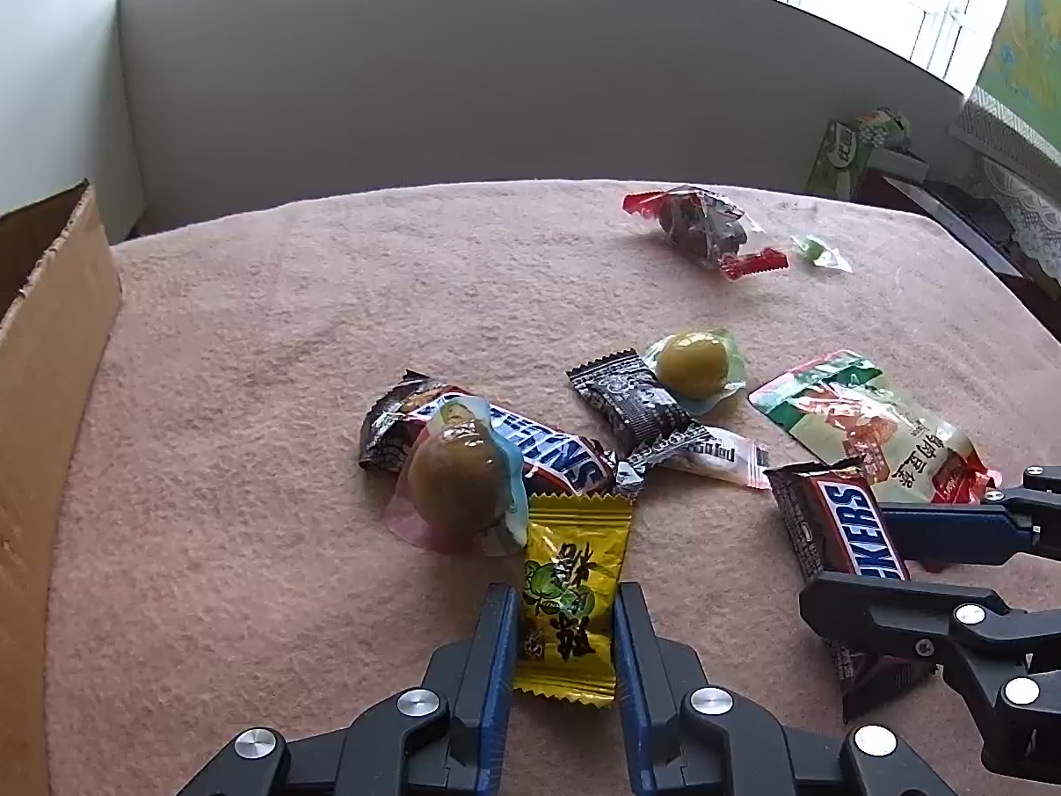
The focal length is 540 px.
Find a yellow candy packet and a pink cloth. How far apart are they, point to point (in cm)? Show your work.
Yellow candy packet: pixel (576, 536), depth ≈ 12.5 cm
Pink cloth: pixel (229, 583), depth ≈ 12.1 cm
Gap in the image plane ≈ 9.2 cm
Depth gap = 12.5 − 12.1 = 0.4 cm
Distance = √(gap in the image plane² + depth gap²) = √(9.2² + 0.4²) = 9.2 cm
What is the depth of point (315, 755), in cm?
6.8
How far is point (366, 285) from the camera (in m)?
0.212
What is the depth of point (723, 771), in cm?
6.5
